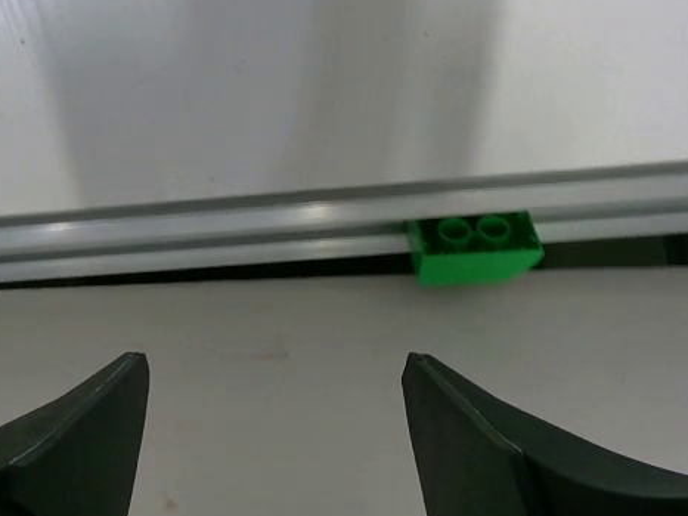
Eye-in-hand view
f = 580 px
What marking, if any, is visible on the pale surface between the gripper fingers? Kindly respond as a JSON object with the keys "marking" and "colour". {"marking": "faint smudges", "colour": "brownish"}
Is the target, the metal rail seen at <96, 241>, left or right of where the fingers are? Horizontally, the metal rail seen at <96, 241> is offset from the gripper to the left.
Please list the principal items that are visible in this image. The image shows a green toy brick, a metal rail, pale surfaces and two dark gripper fingers.
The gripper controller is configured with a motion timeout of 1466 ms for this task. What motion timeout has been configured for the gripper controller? The motion timeout has been configured as 1466 ms.
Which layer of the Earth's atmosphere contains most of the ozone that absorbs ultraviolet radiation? The stratosphere contains most of the ozone that absorbs ultraviolet radiation.
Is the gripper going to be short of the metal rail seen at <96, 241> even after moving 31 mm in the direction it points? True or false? True.
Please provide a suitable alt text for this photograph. A robotic gripper's two dark fingers point towards a metal rail and a small green toy brick on a pale surface.
